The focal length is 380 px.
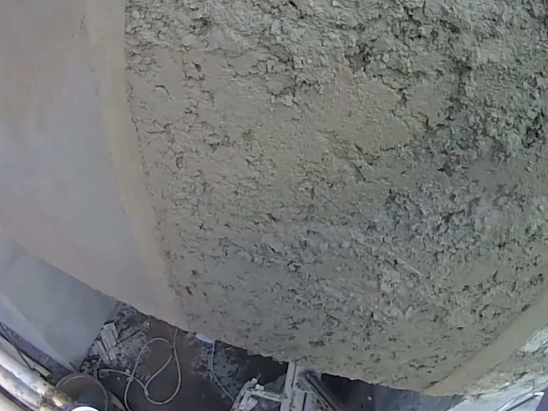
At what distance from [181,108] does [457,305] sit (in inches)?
25.75

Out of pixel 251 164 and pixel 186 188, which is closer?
pixel 251 164

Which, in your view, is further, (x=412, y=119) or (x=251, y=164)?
(x=251, y=164)

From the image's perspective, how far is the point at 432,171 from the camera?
20.26 inches

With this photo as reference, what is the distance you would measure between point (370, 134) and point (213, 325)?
846mm

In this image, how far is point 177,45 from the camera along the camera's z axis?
49.6cm

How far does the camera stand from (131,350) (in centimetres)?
421.7

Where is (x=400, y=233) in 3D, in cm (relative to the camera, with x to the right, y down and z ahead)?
(21.2, 5.0, 61.9)

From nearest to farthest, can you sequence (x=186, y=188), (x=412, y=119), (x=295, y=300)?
(x=412, y=119), (x=186, y=188), (x=295, y=300)

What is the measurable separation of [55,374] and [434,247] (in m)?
5.163

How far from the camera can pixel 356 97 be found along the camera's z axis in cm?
47.2

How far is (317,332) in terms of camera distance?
96.4cm

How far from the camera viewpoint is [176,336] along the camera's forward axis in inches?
179.92

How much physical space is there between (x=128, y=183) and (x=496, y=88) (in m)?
0.687

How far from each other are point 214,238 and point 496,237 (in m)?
0.548

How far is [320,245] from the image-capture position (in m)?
0.694

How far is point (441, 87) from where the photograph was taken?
0.423m

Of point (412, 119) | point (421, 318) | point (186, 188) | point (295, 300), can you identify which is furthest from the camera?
point (295, 300)

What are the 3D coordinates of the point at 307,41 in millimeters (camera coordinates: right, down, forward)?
(40, -199, 435)

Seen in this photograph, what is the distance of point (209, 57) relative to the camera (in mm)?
498

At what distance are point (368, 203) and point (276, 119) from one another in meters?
0.198

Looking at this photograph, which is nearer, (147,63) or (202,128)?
(147,63)

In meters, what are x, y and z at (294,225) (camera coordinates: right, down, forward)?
(0.036, 0.037, 0.686)
